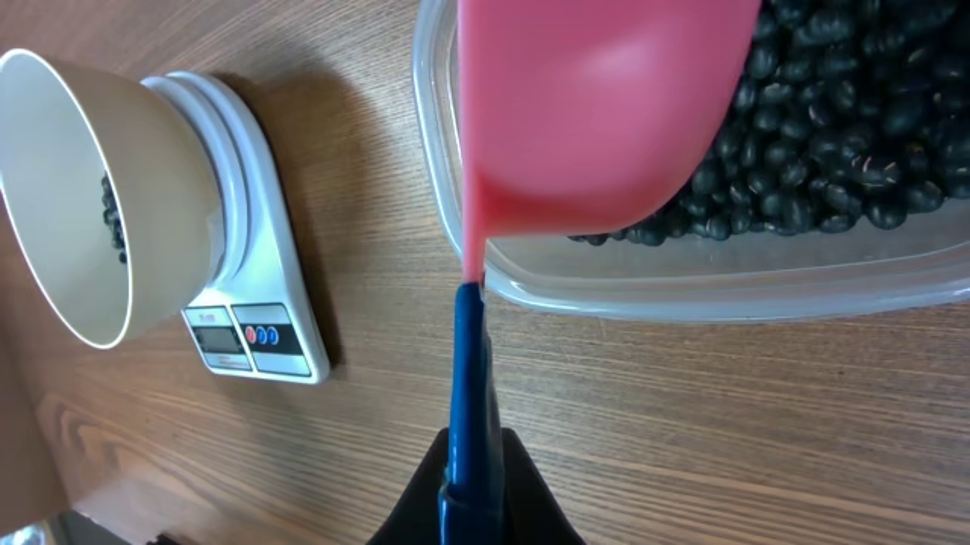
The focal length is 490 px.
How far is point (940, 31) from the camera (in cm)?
11.7
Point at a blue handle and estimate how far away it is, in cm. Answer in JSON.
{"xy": [473, 489], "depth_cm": 6.3}
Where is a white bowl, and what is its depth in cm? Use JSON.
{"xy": [109, 135], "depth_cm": 23.2}
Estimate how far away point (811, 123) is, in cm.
14.3
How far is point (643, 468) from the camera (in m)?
0.233
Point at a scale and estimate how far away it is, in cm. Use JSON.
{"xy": [250, 323], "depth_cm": 34.7}
